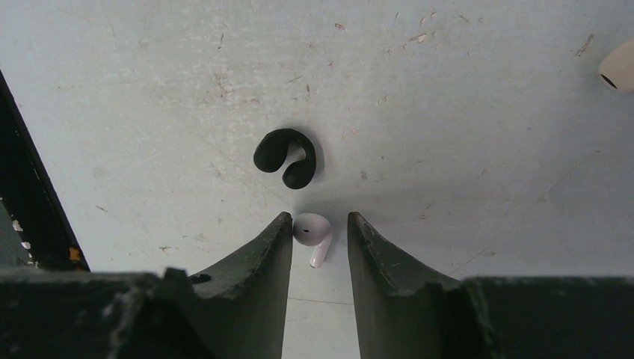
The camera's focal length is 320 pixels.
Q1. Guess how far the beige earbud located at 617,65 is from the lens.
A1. 10.4 cm

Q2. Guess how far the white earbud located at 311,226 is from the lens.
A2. 15.1 cm

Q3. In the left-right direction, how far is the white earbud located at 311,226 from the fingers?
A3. 0.3 cm left

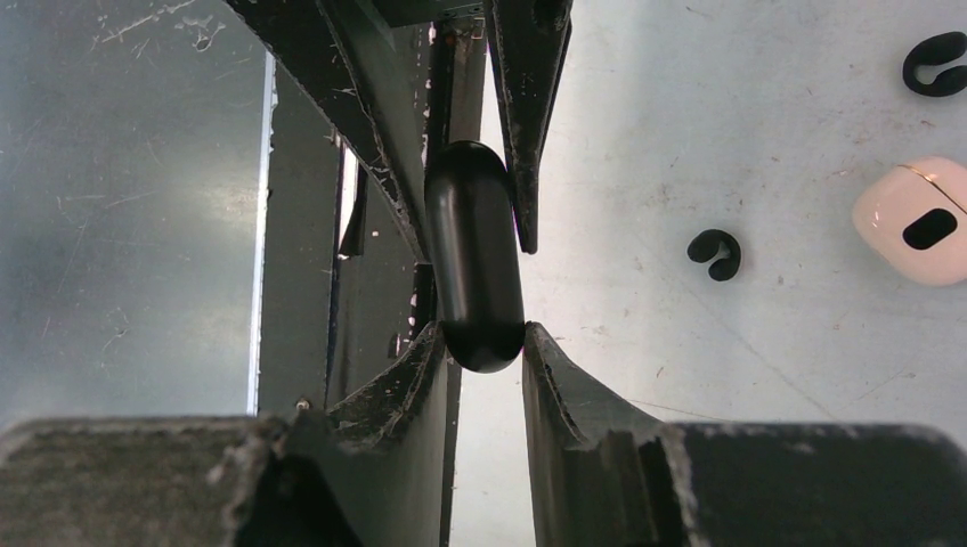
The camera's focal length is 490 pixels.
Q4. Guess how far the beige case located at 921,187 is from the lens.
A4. 20.6 cm

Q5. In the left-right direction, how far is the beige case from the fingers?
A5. 18.5 cm right

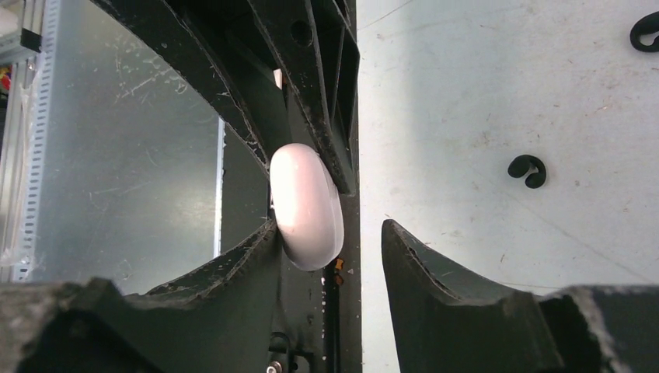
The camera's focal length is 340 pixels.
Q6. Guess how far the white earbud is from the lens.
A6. 13.1 cm

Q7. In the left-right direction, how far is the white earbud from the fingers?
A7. 1.0 cm left

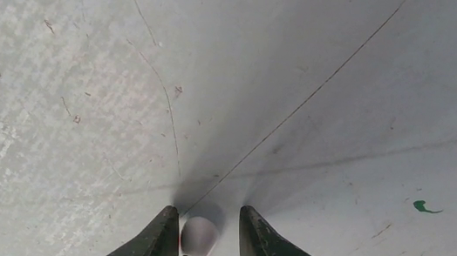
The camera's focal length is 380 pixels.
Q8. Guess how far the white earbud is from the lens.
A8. 14.9 cm

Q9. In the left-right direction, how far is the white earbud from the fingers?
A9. 0.3 cm left

